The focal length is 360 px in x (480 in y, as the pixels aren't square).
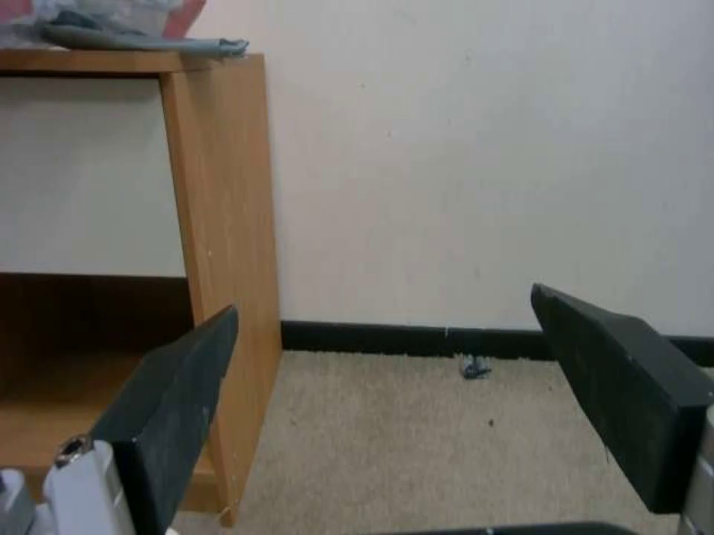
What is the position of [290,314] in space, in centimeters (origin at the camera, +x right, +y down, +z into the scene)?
(-14.8, 7.5, 77.6)

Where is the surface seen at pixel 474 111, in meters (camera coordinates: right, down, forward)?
(0.205, -0.210, 0.639)

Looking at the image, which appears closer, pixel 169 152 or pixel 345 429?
pixel 169 152

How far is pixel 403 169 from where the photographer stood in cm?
67.5

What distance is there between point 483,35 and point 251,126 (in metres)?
0.397

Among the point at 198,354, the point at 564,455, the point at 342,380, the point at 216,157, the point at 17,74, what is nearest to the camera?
the point at 198,354

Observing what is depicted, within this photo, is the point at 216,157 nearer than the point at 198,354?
No

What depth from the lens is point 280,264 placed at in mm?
735

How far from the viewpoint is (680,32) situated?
59.2 centimetres

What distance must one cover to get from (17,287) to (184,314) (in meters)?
0.262

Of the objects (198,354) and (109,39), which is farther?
(109,39)

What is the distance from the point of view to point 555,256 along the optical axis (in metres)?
0.730

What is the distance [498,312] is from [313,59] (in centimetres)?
53.4

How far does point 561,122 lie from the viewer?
64.3 centimetres

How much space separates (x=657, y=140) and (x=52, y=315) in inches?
44.46

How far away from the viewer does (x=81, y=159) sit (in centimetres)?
34.5

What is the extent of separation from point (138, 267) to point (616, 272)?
851 mm

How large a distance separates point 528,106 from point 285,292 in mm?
534

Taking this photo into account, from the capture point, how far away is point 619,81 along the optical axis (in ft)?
2.027

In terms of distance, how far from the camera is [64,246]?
0.377 meters

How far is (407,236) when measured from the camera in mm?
719

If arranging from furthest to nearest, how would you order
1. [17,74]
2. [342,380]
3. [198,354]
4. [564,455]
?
[342,380] → [564,455] → [17,74] → [198,354]

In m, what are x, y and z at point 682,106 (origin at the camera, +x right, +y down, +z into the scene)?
(0.572, -0.215, 0.630)
